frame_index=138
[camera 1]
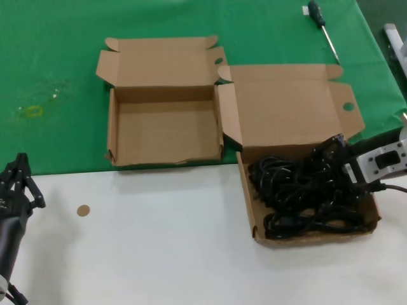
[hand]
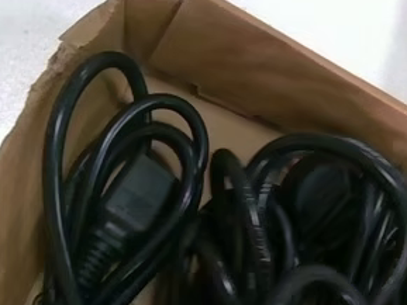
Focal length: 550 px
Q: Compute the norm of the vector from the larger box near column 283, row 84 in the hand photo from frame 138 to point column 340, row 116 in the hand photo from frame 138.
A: 0.031 m.
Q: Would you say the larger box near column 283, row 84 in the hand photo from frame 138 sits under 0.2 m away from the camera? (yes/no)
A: No.
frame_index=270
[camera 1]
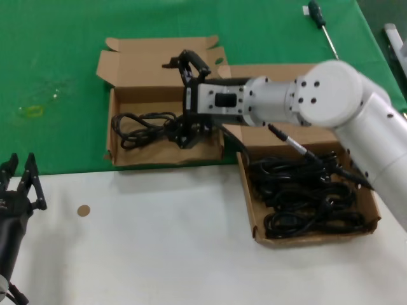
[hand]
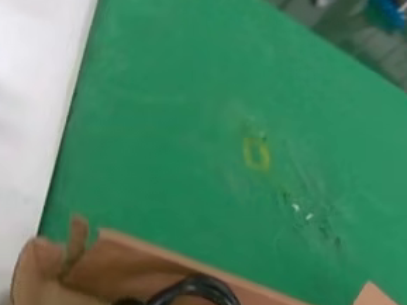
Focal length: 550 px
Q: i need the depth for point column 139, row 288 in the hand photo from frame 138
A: 0.220 m.
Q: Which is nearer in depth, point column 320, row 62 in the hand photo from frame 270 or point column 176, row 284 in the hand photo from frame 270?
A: Point column 176, row 284 in the hand photo from frame 270.
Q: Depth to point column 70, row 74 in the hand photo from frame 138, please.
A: 0.216 m.
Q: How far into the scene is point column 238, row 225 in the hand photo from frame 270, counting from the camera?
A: 0.451 m.
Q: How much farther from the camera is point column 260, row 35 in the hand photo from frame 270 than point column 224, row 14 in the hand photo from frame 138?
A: 0.449 m.
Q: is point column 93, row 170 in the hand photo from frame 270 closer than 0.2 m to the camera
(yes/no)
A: No.
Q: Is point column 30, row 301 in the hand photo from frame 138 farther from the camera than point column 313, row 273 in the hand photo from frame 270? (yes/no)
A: No.
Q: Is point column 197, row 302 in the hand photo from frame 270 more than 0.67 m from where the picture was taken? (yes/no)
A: No.
